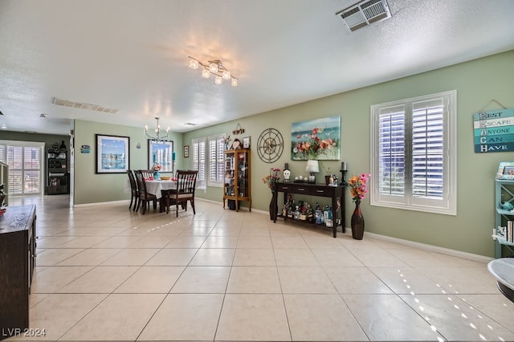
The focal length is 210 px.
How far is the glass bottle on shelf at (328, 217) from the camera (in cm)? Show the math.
Opposite edges: (327, 205), (328, 227)
Actual size ~ 39.1 cm
Apparent size = sqrt((328 - 327)**2 + (227 - 205)**2) = 22 px
Depth = focal length * actual size / apparent size = 210 * 39.1 / 22 = 373.2 cm
